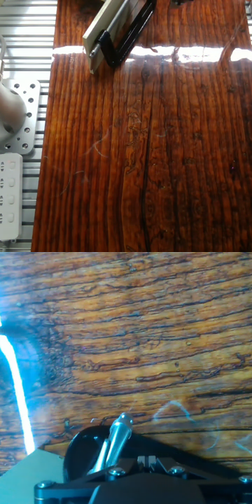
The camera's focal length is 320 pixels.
[request] Compare the chrome lever seen at (113, 438) with the box seen at (19, 480): which one is closer to the camera?
A: the chrome lever
B: the box
[reply] A: the chrome lever
[request] How far into the scene is point (91, 413), counting from the camera?
A: 45.2 centimeters
B: 96.4 centimeters
[reply] A: 45.2 centimeters
[request] What's the depth of point (62, 262) in this frame?
A: 72.1 centimeters
B: 43.8 centimeters
C: 26.7 centimeters
D: 118.5 centimeters
[reply] B: 43.8 centimeters
[request] Can you measure the chrome lever seen at (113, 438) to the box seen at (19, 480)?
A: 45.8 centimeters
B: 20.6 centimeters
C: 30.7 centimeters
D: 13.8 centimeters
[reply] D: 13.8 centimeters
